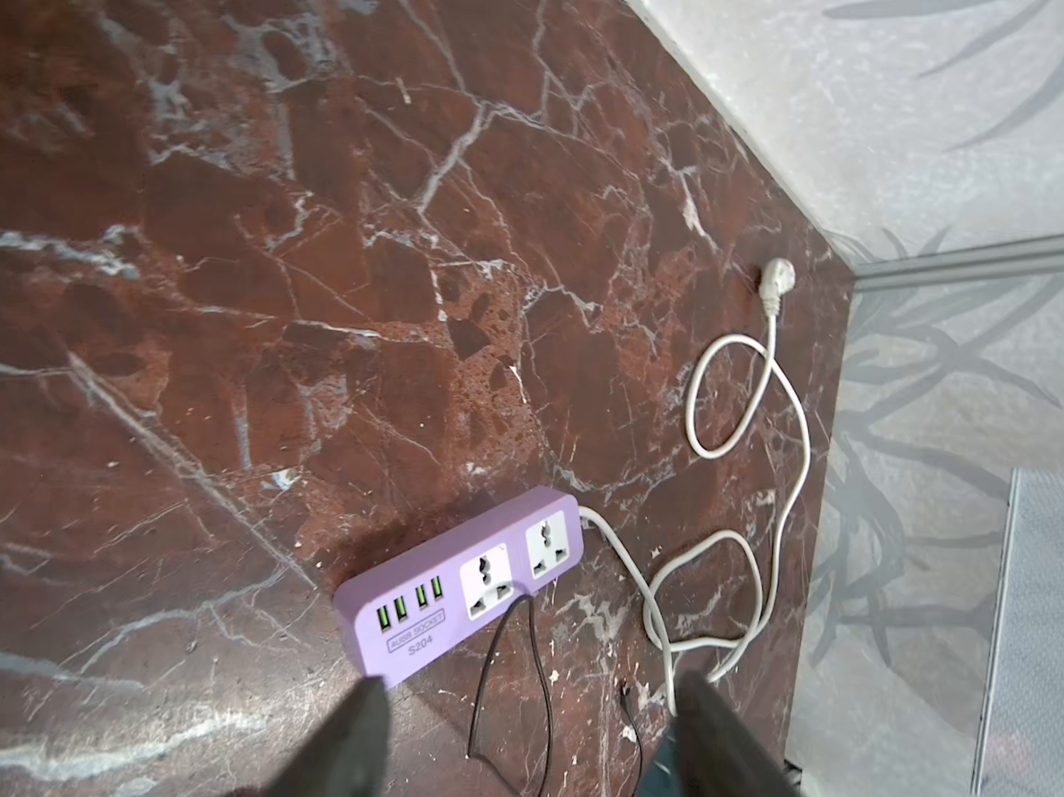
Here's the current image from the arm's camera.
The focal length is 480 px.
gripper aperture needed for the power strip located at [438, 592] in m? Leave out the unit.
0.058
For this image, determine the depth of the power strip located at [438, 592]. Answer in m. Leave out the unit.
0.266
Okay, and how long is the power strip located at [438, 592] in m? Leave out the unit.
0.160
